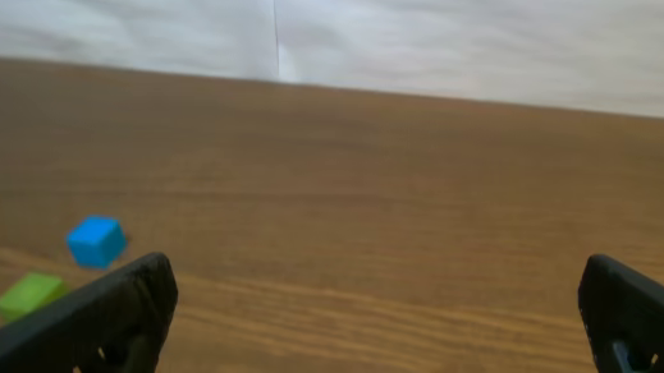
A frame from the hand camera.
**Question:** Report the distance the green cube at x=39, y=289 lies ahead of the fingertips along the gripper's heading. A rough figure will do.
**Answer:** 12 centimetres

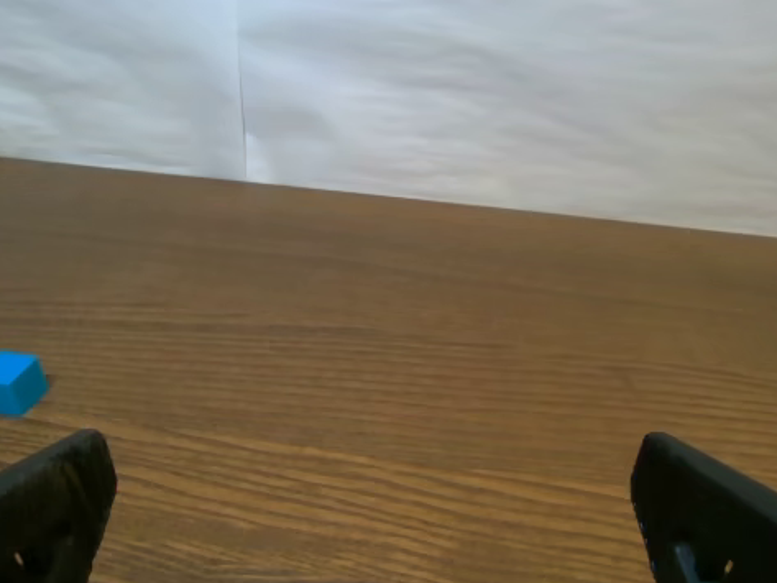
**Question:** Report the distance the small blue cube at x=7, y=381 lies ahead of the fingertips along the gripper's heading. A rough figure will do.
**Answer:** 17 centimetres

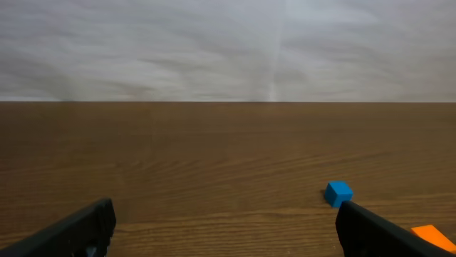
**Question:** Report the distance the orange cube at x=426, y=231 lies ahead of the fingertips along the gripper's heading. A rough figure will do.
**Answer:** 15 centimetres

